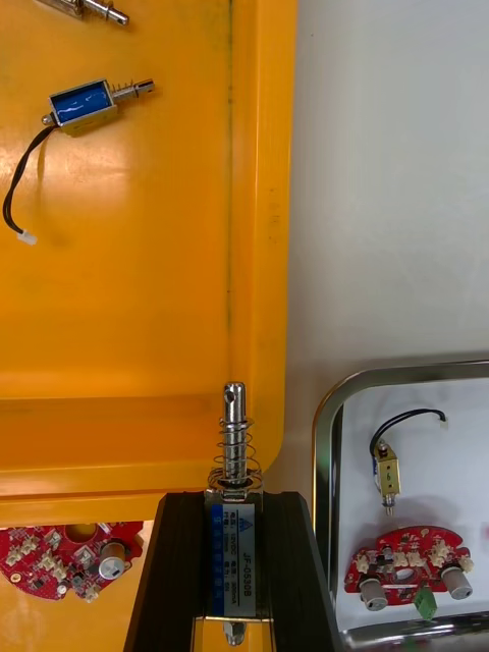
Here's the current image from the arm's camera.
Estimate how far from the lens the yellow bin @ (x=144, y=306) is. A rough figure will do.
about 9 in

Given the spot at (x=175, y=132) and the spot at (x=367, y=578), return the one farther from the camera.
the spot at (x=367, y=578)

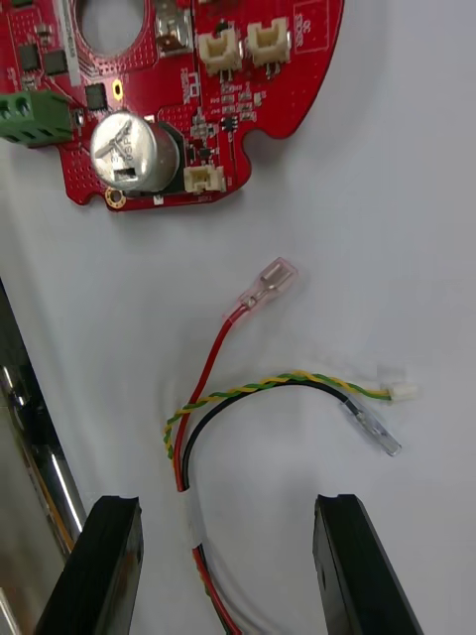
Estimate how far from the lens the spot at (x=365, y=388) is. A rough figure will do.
about 5 in

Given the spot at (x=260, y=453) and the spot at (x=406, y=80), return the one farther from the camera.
the spot at (x=260, y=453)

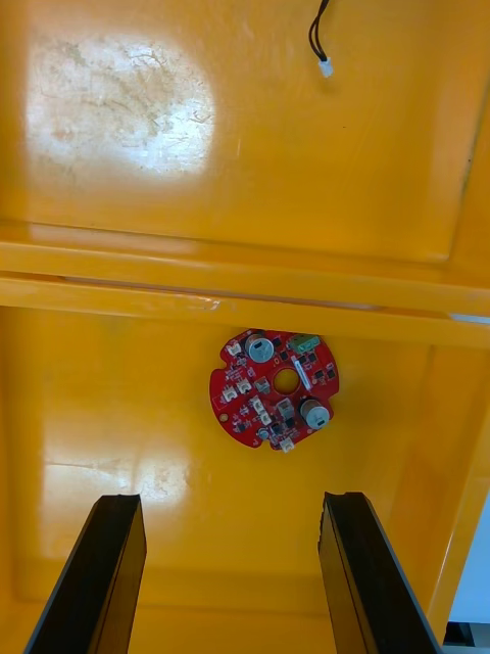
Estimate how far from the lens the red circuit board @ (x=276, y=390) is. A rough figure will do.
about 11 in

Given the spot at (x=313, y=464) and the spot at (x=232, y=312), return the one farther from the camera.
the spot at (x=313, y=464)

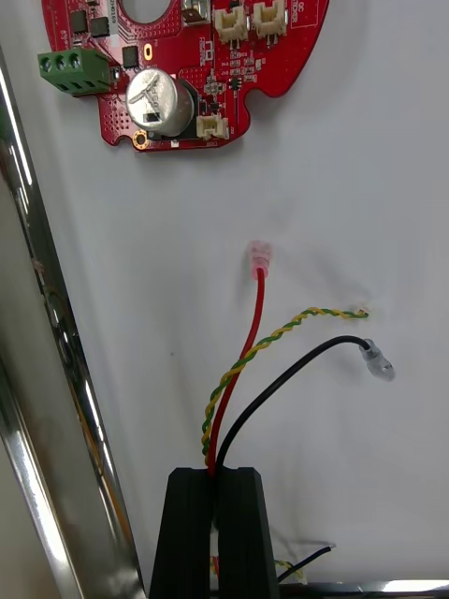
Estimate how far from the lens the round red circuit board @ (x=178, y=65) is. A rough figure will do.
about 4 in

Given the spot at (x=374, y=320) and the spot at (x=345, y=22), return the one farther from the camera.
the spot at (x=374, y=320)

